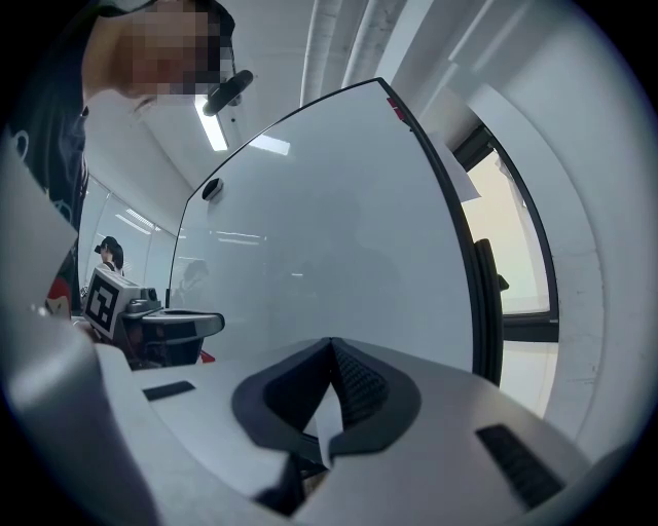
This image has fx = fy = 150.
As the crow flies, the spot at pixel 330,161 to the whiteboard seen at 329,236 is 17 cm.
The z-distance from the camera to the spot at pixel 330,161 is 29 cm.
Comparing the spot at pixel 364,183 with the spot at pixel 417,297, the object at greater depth is the spot at pixel 364,183.
The distance between the camera and the spot at pixel 387,240 comes out to 22 cm.
The range from the camera to the whiteboard seen at 329,236 is 26 cm.
